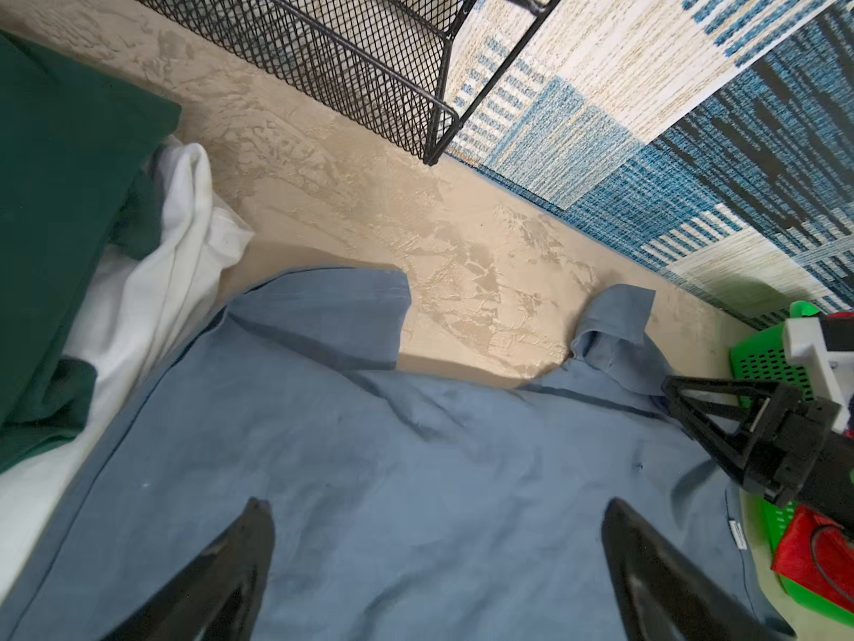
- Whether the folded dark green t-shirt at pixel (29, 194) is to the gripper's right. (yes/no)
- No.
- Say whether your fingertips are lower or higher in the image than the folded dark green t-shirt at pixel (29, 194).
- Lower.
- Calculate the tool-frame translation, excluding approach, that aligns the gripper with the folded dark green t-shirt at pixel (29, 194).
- 17.7 cm to the left / 6.0 cm up.
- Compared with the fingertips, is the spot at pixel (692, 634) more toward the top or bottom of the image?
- Bottom.
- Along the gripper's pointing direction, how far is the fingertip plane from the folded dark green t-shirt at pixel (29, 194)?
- 10.1 cm.
